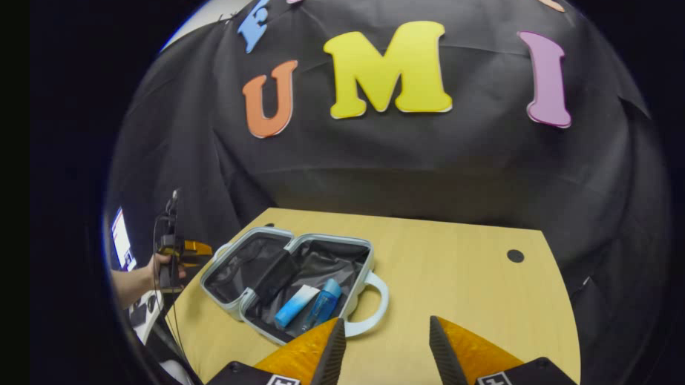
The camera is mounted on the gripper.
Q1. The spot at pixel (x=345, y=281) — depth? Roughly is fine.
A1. Close to 511 mm.

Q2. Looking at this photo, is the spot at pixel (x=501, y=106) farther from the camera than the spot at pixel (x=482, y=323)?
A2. yes

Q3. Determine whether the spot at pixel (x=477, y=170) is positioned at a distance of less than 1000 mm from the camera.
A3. yes

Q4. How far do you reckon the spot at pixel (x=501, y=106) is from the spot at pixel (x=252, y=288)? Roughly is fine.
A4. Around 815 mm, point to point.

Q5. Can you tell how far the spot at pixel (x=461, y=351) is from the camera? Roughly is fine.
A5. 78 mm, roughly.

